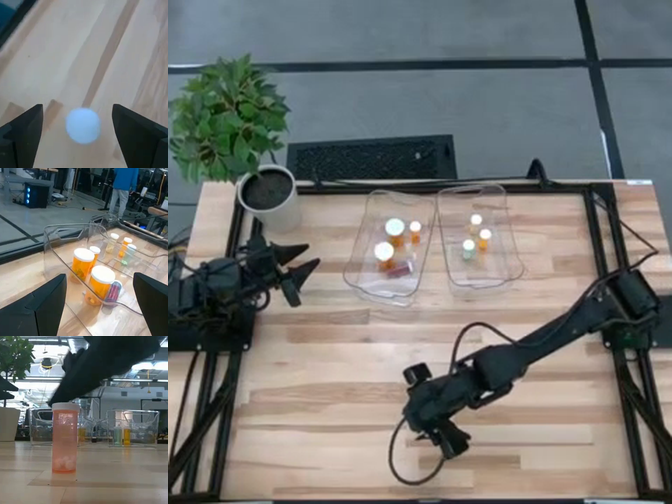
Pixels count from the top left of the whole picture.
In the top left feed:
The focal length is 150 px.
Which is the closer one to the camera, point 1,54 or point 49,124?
point 49,124

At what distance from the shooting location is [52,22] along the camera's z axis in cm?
21.8

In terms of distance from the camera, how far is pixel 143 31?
0.741 ft

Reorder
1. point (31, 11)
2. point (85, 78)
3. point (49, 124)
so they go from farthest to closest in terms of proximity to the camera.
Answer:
1. point (31, 11)
2. point (85, 78)
3. point (49, 124)

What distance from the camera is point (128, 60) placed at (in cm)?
20.8

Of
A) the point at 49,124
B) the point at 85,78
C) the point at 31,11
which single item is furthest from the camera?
the point at 31,11

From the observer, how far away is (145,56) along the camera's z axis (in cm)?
21.2

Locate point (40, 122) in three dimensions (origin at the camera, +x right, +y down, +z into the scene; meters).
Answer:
(-0.028, 0.025, 0.096)

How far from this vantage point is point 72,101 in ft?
0.595

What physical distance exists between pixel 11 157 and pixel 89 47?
0.175m

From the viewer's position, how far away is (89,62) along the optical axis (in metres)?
0.202

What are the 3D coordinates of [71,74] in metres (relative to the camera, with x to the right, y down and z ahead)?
(-0.017, -0.012, 0.193)

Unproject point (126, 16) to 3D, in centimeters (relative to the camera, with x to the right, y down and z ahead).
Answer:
(6.1, -9.9, 23.3)

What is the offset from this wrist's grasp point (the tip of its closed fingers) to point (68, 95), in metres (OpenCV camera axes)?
(-0.014, -0.005, 0.074)

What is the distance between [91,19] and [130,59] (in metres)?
0.081

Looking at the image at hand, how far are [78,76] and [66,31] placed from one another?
0.234 feet

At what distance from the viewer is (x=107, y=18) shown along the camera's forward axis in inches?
8.99

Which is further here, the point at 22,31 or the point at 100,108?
the point at 22,31

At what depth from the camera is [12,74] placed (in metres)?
0.185

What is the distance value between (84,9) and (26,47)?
0.347ft

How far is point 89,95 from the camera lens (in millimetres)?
186

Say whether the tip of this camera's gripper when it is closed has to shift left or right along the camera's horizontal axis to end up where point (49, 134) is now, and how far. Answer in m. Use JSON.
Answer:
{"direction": "left", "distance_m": 0.033}

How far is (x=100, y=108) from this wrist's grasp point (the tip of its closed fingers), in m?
0.078

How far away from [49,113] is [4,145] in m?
0.123

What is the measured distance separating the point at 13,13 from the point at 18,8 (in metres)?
0.012

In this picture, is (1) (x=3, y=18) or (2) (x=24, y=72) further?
(1) (x=3, y=18)

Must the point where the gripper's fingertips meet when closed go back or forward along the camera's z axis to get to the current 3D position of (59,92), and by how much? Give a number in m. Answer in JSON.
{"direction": "forward", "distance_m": 0.074}
